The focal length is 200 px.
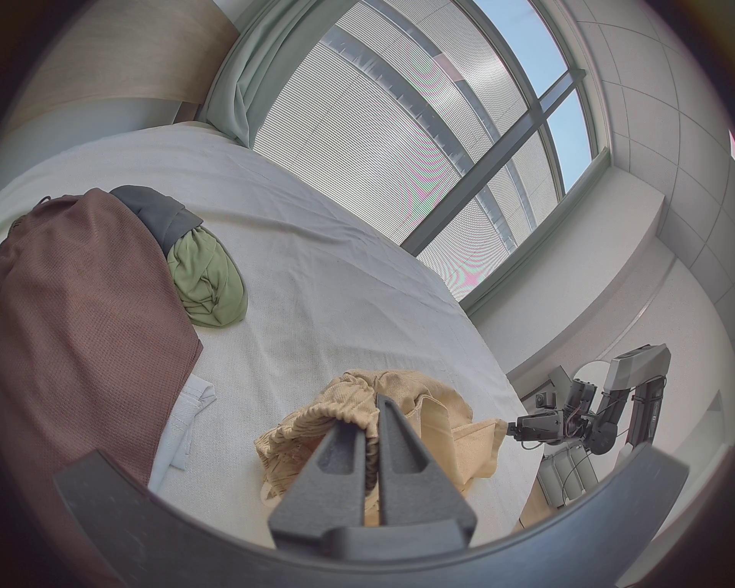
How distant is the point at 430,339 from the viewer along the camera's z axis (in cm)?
57.3

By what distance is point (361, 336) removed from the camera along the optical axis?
369 mm

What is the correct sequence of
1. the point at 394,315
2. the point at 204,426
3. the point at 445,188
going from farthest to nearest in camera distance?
the point at 445,188
the point at 394,315
the point at 204,426

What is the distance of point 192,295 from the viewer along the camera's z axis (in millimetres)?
176

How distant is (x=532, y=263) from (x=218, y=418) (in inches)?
94.64

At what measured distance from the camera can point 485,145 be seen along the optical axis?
111.1cm

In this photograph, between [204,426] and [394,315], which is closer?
[204,426]

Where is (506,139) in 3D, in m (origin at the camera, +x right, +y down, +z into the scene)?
(1.043, -1.164, 1.043)

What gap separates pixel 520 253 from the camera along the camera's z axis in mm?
1631

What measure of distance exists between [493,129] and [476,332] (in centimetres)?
147.6

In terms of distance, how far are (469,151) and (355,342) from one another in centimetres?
155.4

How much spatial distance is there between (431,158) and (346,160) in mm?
568

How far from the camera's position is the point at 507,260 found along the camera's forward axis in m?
1.70

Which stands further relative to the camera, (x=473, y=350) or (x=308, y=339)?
(x=473, y=350)

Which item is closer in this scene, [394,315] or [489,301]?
[394,315]

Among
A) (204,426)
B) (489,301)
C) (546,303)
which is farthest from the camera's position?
(489,301)

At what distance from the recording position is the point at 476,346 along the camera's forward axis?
89.0 centimetres

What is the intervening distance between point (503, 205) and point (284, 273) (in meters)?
1.81

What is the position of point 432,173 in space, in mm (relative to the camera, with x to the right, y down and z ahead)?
(446, -830, 1192)

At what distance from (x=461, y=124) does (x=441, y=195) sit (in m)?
0.53

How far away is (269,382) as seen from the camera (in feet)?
0.65

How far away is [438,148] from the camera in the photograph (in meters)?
1.07

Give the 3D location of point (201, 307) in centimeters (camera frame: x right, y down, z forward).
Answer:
(-18.9, 1.4, 18.5)
